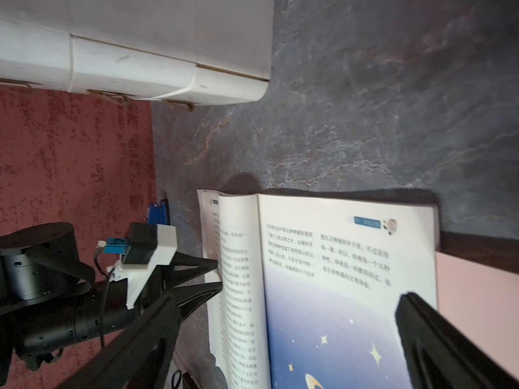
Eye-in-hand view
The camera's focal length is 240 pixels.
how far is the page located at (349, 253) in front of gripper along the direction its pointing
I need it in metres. about 0.079 metres
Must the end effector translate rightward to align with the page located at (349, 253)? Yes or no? yes
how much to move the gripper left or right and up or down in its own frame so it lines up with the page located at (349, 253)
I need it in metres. 0.049 metres to the right, 0.048 metres down
